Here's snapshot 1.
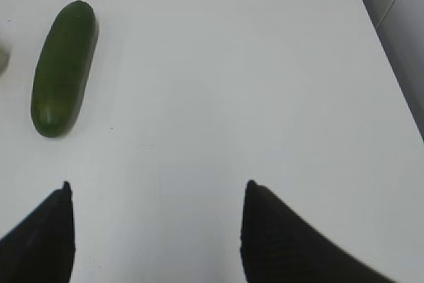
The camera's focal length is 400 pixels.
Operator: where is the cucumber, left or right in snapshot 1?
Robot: left
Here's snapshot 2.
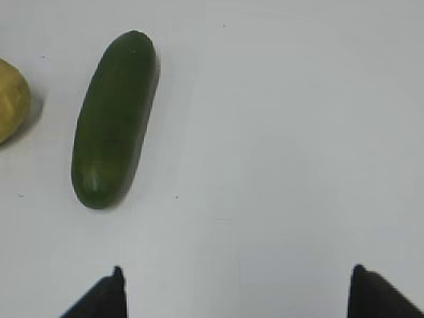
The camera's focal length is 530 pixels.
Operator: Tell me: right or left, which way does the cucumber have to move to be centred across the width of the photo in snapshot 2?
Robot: right
